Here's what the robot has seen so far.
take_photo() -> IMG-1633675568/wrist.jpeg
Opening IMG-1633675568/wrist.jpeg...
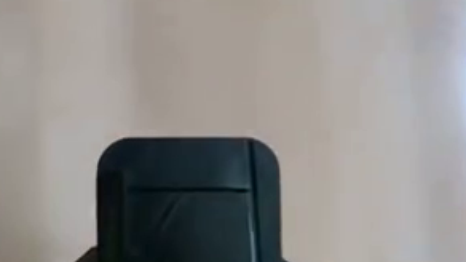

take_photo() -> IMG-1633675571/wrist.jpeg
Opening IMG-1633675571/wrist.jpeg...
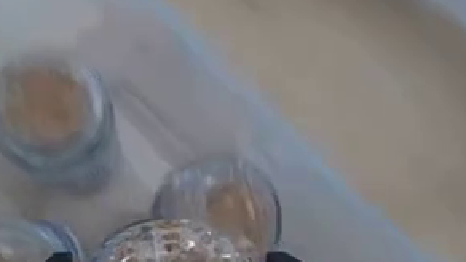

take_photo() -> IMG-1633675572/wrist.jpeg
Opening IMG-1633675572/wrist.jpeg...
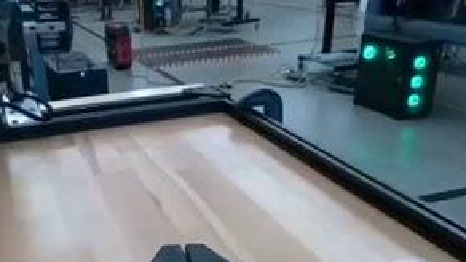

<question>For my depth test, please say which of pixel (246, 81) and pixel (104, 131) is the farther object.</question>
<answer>Pixel (246, 81).</answer>
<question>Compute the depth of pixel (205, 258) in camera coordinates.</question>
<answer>About 9.7 centimeters.</answer>
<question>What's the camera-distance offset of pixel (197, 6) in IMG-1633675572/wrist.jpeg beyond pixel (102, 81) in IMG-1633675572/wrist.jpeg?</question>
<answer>About 348.5 centimeters.</answer>
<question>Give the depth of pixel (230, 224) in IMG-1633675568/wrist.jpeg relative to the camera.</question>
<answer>About 8.2 centimeters.</answer>
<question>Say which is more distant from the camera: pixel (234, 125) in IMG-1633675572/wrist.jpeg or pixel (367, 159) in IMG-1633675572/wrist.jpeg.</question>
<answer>Pixel (367, 159) in IMG-1633675572/wrist.jpeg.</answer>
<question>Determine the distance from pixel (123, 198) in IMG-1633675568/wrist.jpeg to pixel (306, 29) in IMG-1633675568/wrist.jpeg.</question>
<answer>About 25.7 centimeters.</answer>
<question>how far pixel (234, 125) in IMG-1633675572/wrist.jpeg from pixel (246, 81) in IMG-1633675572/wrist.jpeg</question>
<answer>About 366.6 centimeters.</answer>
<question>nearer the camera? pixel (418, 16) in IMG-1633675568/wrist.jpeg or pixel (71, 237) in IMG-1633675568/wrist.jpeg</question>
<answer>Pixel (71, 237) in IMG-1633675568/wrist.jpeg.</answer>
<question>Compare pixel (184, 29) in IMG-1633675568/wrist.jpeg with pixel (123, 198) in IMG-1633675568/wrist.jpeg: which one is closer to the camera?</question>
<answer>Pixel (123, 198) in IMG-1633675568/wrist.jpeg.</answer>
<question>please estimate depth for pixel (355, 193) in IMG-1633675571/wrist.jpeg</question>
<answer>About 22.4 centimeters.</answer>
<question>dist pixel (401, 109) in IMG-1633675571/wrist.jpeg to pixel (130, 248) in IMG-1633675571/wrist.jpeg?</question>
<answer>About 17.0 centimeters.</answer>
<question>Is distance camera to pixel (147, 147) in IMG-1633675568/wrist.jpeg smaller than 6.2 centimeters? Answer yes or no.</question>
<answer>No.</answer>
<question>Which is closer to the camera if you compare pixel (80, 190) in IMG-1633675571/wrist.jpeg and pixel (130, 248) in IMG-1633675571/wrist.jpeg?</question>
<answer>Pixel (130, 248) in IMG-1633675571/wrist.jpeg.</answer>
